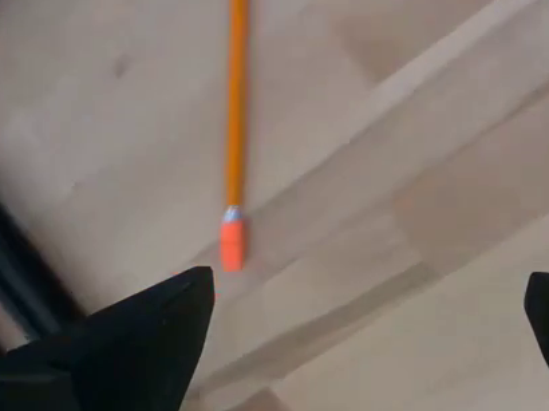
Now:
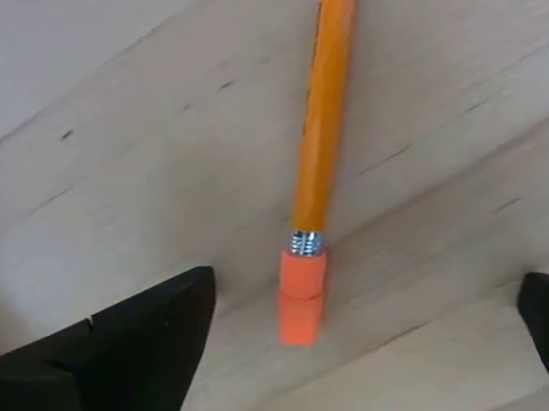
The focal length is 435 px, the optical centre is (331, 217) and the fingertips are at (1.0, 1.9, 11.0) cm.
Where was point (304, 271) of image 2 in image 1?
[232, 227]
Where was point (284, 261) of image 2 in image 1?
[222, 223]
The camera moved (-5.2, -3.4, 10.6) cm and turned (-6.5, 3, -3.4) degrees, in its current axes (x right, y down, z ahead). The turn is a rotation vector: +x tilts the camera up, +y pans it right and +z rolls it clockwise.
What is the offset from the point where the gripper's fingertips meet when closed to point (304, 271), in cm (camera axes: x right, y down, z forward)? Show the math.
Same point in image 1: (232, 227)
Lens distortion: small
Corrected for the turn = (232, 227) rotated by (6.5, -3, 3.4) degrees = (208, 171)
Shift in y = 171 - 271 = -100 px
Pixels from centre = 171 - 217 = -46 px
Depth = (focal length · move down - pixels from centre · move ahead) / shift = (435 · (-3.4) - (-46) · 10.6) / (-100) = (-1479 - (-487.6)) / (-100) = -991.4 / (-100) = 9.9 cm
Right of the camera = (x - centre x) · depth / focal length = (304 - 331) · 9.9 / 435 = -0.6 cm
Down from the camera = (y - centre y) · depth / focal length = (271 - 217) · 9.9 / 435 = 1.2 cm
From the fingertips = (right, down, depth) - fingertips = (-0.6, 1.2, 9.9) - (1.0, 1.9, 11.0) = (-1.6, -0.7, -1.1) cm
Would the fingertips close on that exact spot? maybe
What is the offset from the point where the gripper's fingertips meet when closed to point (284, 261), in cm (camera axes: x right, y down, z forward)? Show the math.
Same point in image 1: (222, 223)
Lens distortion: small
Corrected for the turn = (222, 223) rotated by (6.5, -3, 3.4) degrees = (198, 166)
Shift in y = 166 - 261 = -95 px
Pixels from centre = 166 - 217 = -51 px
Depth = (focal length · move down - pixels from centre · move ahead) / shift = (435 · (-3.4) - (-51) · 10.6) / (-95) = (-1479 - (-540.6)) / (-95) = -938.4 / (-95) = 9.9 cm
Right of the camera = (x - centre x) · depth / focal length = (284 - 331) · 9.9 / 435 = -1.1 cm
Down from the camera = (y - centre y) · depth / focal length = (261 - 217) · 9.9 / 435 = 1.0 cm
From the fingertips = (right, down, depth) - fingertips = (-1.1, 1.0, 9.9) - (1.0, 1.9, 11.0) = (-2.1, -0.9, -1.1) cm
Would the fingertips close on that exact spot? maybe
